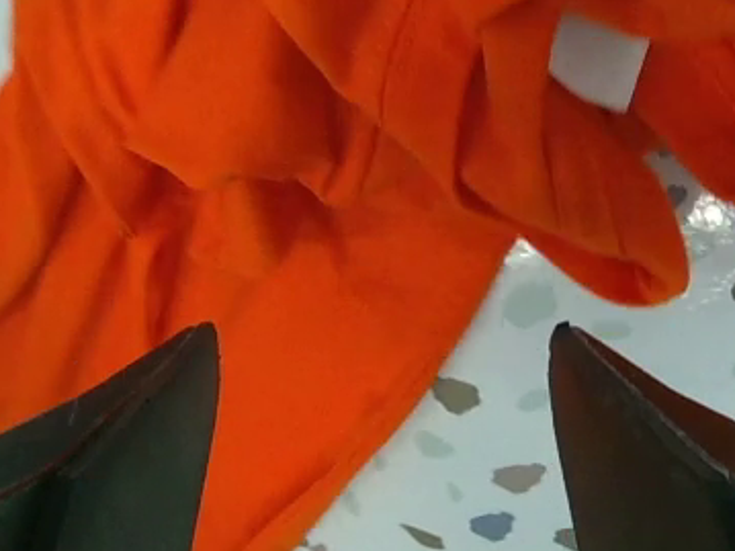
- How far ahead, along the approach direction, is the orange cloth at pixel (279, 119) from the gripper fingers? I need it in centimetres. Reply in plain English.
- Looking down the gripper's axis, the fingertips are behind the orange cloth at pixel (279, 119) by 7.4 cm.
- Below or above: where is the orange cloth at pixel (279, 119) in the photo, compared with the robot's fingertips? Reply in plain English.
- In the photo, the orange cloth at pixel (279, 119) is above the robot's fingertips.
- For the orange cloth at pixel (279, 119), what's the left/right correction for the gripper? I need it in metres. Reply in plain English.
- The left/right gap between the gripper fingers and the orange cloth at pixel (279, 119) measures 0.027 m to the left.
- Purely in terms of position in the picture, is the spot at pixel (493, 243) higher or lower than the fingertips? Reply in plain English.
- The spot at pixel (493, 243) is higher in the picture.
